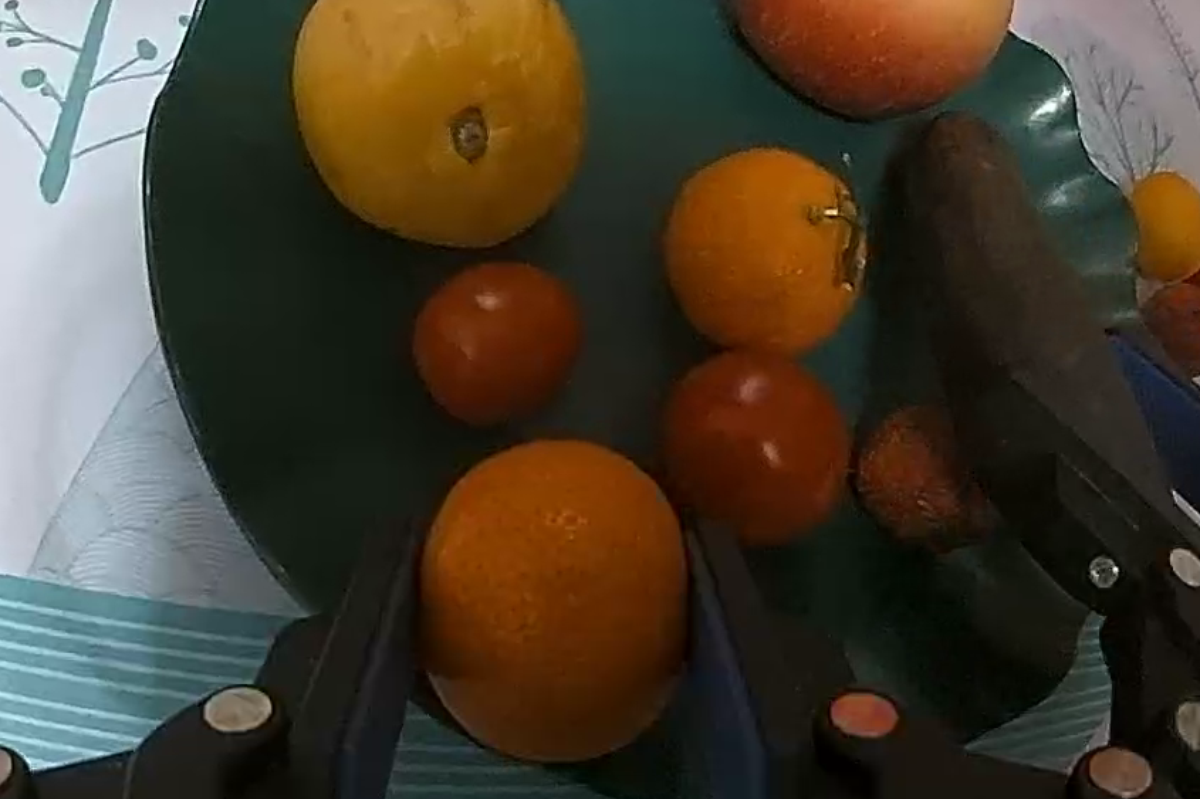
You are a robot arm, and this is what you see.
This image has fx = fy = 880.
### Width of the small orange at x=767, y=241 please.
3.7 cm

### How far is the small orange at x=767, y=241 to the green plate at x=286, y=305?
8.5 cm

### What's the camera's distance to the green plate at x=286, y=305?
14.8 cm

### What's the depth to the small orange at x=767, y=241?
15.1 cm

